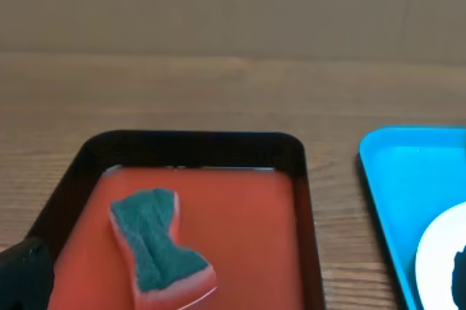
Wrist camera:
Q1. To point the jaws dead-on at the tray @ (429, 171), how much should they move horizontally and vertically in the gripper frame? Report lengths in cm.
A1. 16.0 to the right / 14.1 down

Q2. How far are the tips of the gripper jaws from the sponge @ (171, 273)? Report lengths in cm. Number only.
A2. 17.5

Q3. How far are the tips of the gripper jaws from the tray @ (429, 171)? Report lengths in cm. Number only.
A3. 32.6

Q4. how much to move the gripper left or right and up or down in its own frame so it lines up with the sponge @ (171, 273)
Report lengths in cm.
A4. 4.9 to the left / 12.5 down

